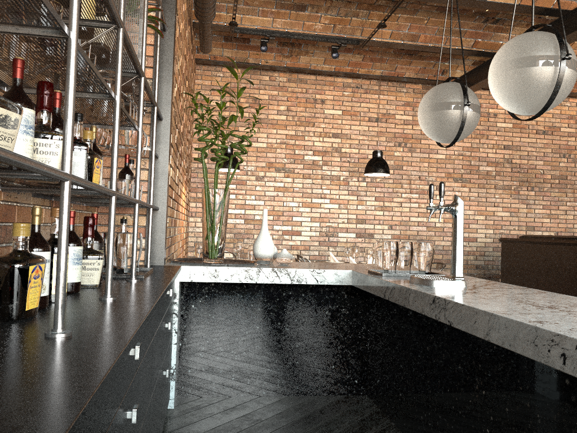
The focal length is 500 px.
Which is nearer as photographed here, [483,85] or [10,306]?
[10,306]

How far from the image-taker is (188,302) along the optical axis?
3.37m

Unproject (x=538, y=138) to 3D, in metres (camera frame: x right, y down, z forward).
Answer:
(4.12, -1.28, 8.21)

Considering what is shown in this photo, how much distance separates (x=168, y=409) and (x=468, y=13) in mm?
5177

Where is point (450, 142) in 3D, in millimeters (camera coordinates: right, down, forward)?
(908, -415, 2800)

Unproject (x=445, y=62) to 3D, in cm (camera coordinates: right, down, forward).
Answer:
(227, -223, 724)

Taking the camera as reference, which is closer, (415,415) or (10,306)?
(10,306)

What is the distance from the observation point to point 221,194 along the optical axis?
349cm

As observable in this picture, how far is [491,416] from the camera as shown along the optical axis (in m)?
2.02

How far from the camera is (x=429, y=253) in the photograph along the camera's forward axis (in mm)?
3067

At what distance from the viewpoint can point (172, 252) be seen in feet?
14.0

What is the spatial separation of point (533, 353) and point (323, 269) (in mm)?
1928

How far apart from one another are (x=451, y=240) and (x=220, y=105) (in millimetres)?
5593

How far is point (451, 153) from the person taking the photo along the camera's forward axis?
795 cm

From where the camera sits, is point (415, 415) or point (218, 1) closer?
point (415, 415)

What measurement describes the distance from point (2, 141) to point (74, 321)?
505mm

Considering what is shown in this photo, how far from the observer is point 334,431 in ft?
9.46

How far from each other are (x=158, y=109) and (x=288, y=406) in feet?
6.71

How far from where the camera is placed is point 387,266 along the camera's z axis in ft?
9.97

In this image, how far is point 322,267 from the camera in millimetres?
3492

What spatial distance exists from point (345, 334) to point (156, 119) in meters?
1.93

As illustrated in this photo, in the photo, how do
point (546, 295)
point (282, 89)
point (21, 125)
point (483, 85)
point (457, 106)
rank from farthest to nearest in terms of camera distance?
point (282, 89), point (483, 85), point (457, 106), point (546, 295), point (21, 125)

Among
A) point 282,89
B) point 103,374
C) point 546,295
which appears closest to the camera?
point 103,374
